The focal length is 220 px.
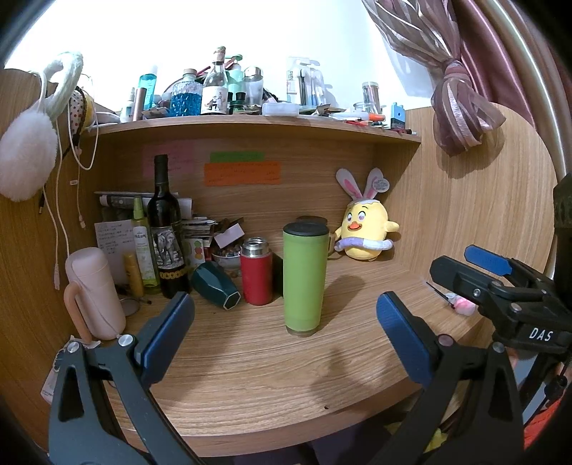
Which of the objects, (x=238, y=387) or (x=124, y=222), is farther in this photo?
(x=124, y=222)

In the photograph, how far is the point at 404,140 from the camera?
462 millimetres

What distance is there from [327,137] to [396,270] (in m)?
0.414

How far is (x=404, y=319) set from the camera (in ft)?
0.267

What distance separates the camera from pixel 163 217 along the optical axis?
0.368 metres

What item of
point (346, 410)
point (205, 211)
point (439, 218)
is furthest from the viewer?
point (205, 211)

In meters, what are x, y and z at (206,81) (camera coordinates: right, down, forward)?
(-0.153, -0.290, 0.331)

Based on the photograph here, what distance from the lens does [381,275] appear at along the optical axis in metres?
0.539

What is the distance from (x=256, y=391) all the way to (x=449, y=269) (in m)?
0.259

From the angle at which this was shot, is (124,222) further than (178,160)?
No

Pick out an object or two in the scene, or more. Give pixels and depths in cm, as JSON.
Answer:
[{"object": "green tumbler", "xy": [305, 277], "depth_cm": 29.8}, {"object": "wooden desk", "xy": [250, 376], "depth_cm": 25.1}]

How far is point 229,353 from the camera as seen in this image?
292 millimetres

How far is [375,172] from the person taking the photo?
2.098 ft

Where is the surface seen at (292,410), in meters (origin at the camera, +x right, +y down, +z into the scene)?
(0.008, 0.214, 0.199)

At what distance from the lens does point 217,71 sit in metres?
0.332

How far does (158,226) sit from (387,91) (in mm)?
784

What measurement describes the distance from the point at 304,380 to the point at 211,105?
0.472 m

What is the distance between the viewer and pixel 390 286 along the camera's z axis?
0.480 meters
